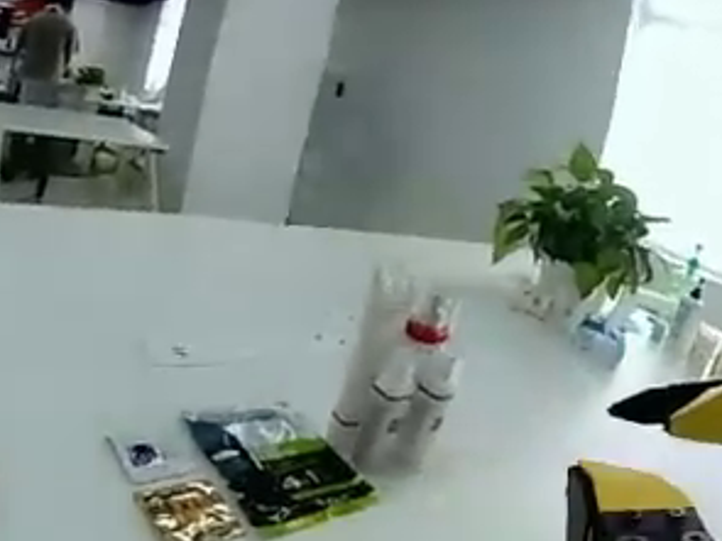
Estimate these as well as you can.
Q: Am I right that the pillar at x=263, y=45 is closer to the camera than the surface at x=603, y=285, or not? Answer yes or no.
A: No
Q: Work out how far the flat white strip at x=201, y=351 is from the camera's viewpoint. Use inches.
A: 22.0 inches
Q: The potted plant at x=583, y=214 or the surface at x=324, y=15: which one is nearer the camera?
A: The potted plant at x=583, y=214
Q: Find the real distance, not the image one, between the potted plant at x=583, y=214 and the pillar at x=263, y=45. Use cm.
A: 215.5 centimeters
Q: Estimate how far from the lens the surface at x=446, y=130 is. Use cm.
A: 297.6 centimeters
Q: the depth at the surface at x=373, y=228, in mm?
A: 3392 millimeters
